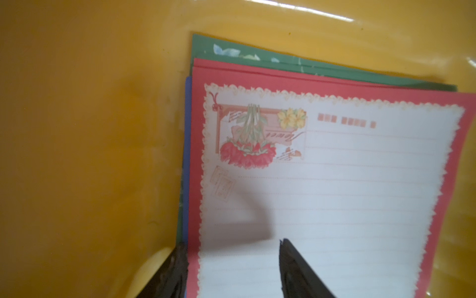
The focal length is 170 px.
[request] sideways move needed to align with the paper at pixel [342, 175], in inches?
[reply] Right by 2.6 inches.
[request] up or down, gripper frame, gripper line to the paper at pixel [342, 175], how far
[inches]
[reply] Up by 1.2 inches.
[request] Quick one: depth of the paper at pixel [342, 175], in inches?
[reply] About 4.0 inches.
